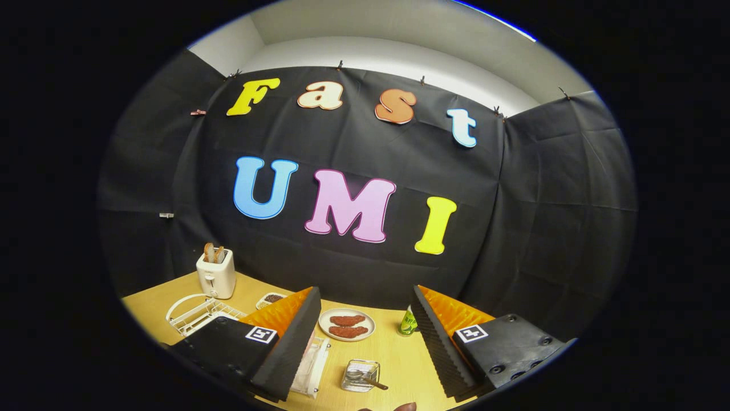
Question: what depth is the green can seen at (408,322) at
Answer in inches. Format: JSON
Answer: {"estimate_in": 19.4}

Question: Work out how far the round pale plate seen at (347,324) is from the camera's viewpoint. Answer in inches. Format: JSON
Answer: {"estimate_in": 20.8}

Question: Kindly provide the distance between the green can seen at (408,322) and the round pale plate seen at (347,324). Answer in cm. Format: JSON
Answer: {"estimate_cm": 20.8}

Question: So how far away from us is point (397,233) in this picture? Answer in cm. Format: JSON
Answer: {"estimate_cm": 76.6}

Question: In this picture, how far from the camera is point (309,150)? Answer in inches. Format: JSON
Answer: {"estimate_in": 28.4}

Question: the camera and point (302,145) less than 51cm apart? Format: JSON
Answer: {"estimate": false}

